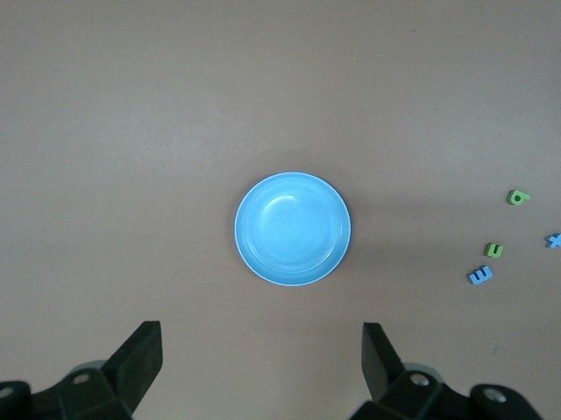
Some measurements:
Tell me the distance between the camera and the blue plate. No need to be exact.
about 24 inches
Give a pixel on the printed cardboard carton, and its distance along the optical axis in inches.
printed cardboard carton not visible
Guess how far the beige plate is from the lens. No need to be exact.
not found
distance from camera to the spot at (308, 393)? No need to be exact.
about 26 inches
